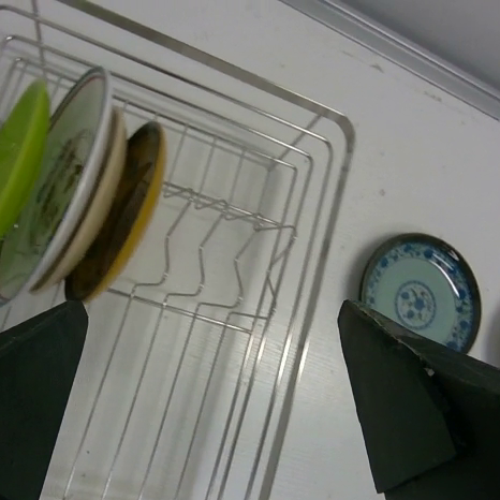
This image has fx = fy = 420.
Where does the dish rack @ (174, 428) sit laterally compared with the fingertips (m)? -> left: 0.037 m
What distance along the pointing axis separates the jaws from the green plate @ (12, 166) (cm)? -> about 12.0 cm
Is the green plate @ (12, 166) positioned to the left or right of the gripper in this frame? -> left
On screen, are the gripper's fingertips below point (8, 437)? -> no
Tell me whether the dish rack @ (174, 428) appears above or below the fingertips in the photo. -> below
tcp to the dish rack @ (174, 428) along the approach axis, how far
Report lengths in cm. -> about 3.6 cm
